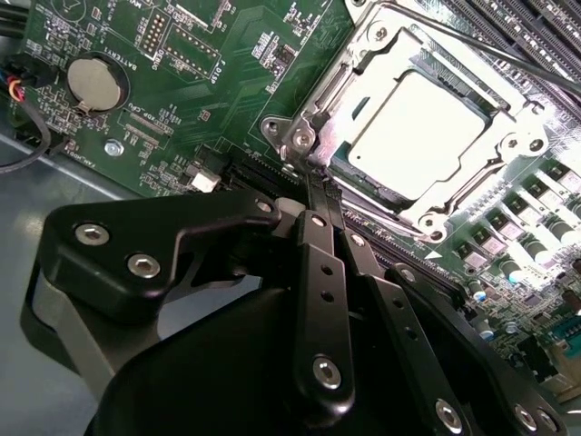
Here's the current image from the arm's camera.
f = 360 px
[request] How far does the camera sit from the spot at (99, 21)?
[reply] 5.1 in
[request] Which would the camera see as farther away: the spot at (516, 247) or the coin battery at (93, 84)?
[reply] the spot at (516, 247)
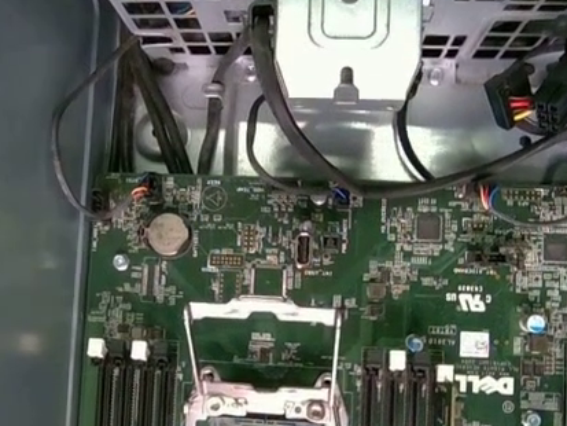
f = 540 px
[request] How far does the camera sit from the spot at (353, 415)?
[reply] 9.6 in
